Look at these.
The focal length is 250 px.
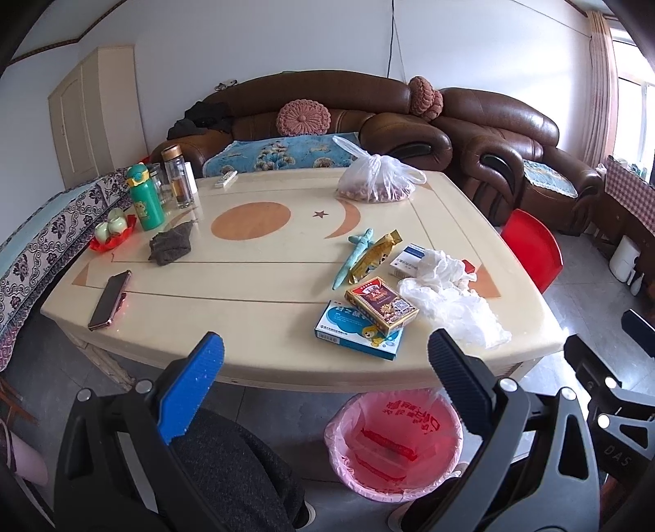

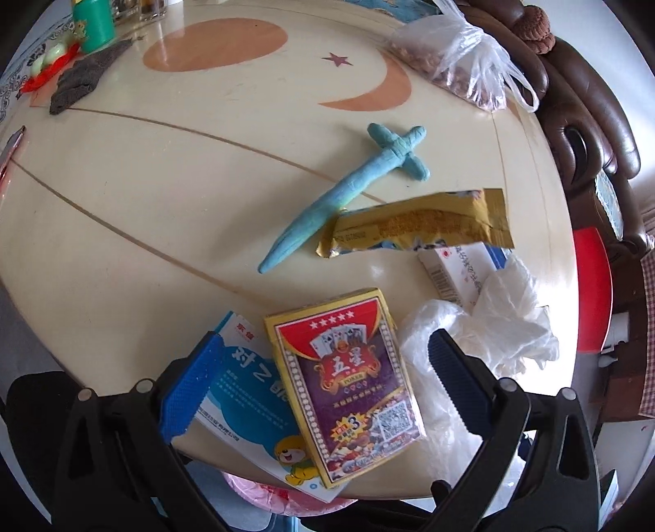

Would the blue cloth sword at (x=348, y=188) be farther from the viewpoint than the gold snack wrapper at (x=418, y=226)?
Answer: yes
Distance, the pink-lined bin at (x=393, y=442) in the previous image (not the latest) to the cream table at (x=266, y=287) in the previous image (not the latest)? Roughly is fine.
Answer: 0.55 metres
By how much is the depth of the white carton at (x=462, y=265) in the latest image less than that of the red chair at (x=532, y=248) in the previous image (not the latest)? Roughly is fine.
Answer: 0.38 metres
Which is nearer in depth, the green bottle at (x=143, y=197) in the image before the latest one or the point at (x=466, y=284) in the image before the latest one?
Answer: the point at (x=466, y=284) in the image before the latest one
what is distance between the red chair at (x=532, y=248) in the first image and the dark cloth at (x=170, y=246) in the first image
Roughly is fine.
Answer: 0.95 metres
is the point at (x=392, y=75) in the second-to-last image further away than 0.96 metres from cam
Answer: yes
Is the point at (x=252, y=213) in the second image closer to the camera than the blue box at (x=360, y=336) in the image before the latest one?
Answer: yes
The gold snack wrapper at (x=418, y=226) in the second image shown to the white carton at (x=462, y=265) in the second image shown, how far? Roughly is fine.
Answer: 0.06 metres
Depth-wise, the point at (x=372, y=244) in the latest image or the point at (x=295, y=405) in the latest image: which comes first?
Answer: the point at (x=295, y=405) in the latest image
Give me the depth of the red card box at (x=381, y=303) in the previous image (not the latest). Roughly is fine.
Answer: 0.33 metres
